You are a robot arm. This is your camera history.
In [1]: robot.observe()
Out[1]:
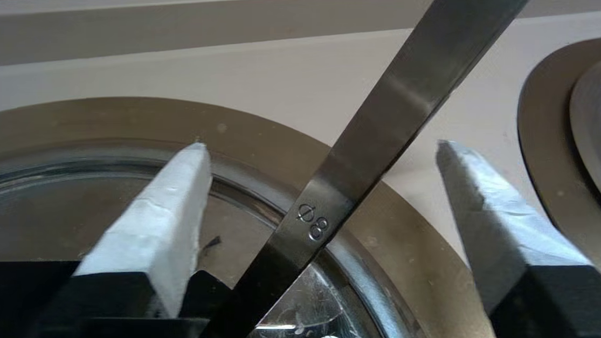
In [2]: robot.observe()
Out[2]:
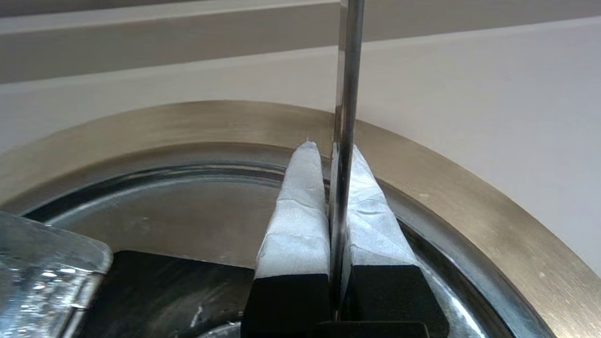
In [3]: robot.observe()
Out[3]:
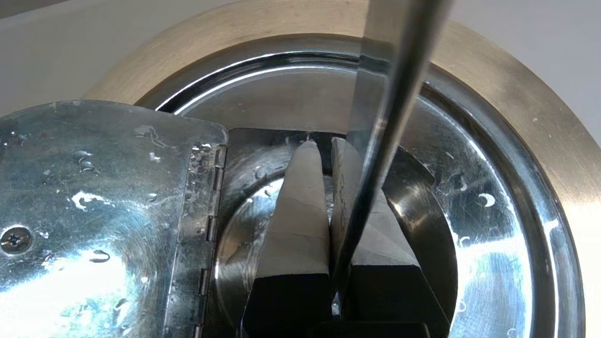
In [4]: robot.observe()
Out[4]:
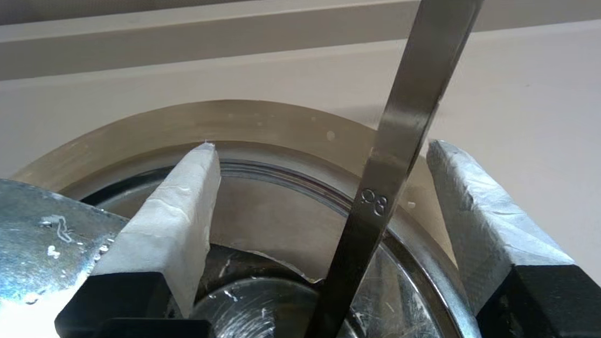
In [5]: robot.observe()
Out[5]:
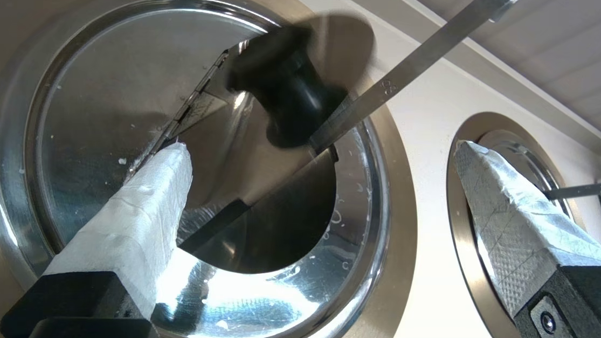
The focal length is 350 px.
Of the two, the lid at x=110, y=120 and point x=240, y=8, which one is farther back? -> Point x=240, y=8
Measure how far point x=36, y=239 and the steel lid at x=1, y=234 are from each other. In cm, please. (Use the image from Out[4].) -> 1.3 cm
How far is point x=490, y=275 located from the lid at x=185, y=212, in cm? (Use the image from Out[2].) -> 11.8 cm
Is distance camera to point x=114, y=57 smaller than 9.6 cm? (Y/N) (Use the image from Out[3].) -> N
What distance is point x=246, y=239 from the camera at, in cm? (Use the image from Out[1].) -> 13.8 cm
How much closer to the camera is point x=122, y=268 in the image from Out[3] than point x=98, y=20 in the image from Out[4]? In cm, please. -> 6.1 cm
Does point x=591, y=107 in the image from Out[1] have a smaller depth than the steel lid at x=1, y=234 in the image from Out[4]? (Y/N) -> N
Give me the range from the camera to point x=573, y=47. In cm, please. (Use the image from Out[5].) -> 43.4 cm
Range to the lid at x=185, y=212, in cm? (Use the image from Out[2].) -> 14.3 cm
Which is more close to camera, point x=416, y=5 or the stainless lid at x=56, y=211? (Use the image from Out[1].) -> The stainless lid at x=56, y=211
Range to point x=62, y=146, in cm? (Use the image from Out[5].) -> 16.5 cm
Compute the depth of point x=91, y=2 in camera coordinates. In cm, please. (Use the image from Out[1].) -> 19.0 cm
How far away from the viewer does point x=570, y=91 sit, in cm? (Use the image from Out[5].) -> 50.7 cm
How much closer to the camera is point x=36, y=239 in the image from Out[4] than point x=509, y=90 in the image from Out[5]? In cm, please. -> 32.3 cm
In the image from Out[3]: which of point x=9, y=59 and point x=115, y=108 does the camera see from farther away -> Point x=9, y=59
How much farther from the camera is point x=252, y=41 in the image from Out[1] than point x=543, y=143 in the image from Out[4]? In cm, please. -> 3.6 cm
